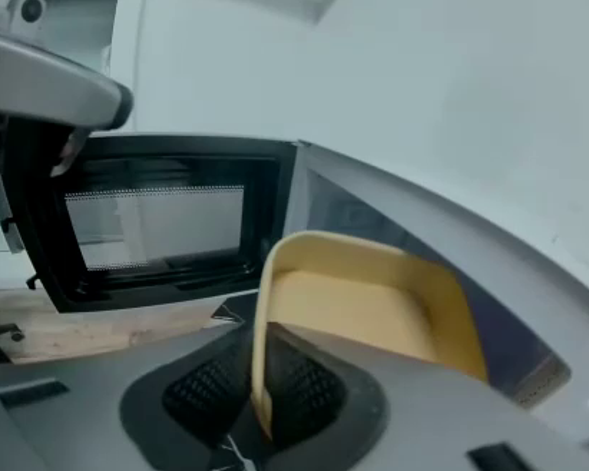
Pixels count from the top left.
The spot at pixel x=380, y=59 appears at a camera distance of 68.6 cm.
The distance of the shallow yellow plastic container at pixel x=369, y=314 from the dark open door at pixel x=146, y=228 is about 25.8 cm.
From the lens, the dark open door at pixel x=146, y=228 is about 23.0 cm away.
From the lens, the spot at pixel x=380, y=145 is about 78.9 cm away.
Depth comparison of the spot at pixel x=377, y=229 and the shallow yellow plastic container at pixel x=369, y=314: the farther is the spot at pixel x=377, y=229.
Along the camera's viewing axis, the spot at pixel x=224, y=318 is 30.7 cm out.
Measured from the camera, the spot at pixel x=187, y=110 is 85.3 cm away.
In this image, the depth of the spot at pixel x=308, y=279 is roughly 15.1 cm.
